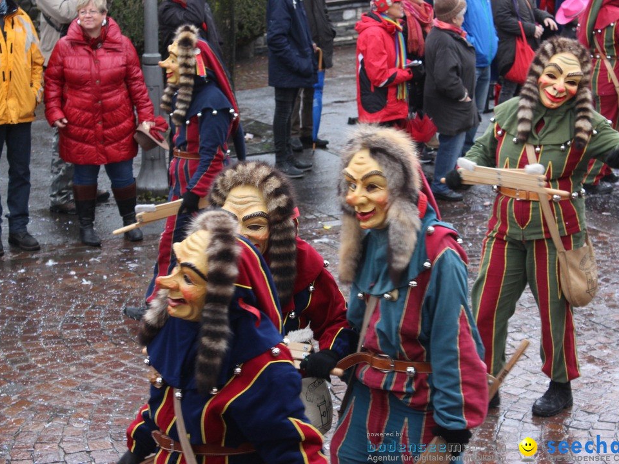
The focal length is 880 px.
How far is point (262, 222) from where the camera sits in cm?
393

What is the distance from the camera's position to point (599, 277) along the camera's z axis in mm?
7318

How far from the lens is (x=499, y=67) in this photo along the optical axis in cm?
1091

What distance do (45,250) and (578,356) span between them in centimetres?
467

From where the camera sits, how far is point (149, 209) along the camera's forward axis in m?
4.53

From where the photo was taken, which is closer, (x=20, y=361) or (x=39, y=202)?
(x=20, y=361)

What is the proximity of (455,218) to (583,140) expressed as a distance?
13.1 feet

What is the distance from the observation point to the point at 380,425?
3540 millimetres

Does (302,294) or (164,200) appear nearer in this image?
(302,294)

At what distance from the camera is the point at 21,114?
7.72m

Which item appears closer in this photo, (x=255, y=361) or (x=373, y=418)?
(x=255, y=361)

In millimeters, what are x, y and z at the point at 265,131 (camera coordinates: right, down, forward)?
(-567, -1289, 11367)

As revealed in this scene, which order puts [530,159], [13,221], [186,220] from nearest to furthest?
[530,159]
[186,220]
[13,221]

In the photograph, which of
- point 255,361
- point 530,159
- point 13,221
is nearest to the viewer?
point 255,361

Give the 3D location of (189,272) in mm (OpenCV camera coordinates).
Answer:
(-403, 136, 2986)

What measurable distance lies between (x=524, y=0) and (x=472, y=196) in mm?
3130

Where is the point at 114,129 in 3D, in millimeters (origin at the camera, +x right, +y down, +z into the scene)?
(-1718, -900, 7807)

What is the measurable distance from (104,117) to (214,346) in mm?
5269

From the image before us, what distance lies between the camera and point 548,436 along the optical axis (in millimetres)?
4964

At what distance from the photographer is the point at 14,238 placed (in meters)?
7.90

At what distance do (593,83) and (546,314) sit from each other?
208 inches

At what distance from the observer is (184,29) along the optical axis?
6034 millimetres

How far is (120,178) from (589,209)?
4.78 metres
